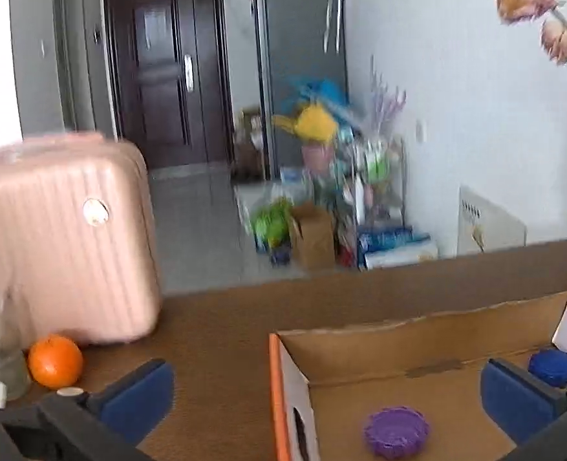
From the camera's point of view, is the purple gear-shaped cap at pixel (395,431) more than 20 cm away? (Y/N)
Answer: Y.
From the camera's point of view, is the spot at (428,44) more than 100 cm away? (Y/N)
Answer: Y.
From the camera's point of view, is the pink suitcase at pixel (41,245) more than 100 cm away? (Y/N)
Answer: N.
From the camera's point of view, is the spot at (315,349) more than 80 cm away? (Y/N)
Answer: N.
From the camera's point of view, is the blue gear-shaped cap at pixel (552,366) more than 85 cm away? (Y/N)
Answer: N.
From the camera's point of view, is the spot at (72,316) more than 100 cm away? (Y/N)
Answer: N.
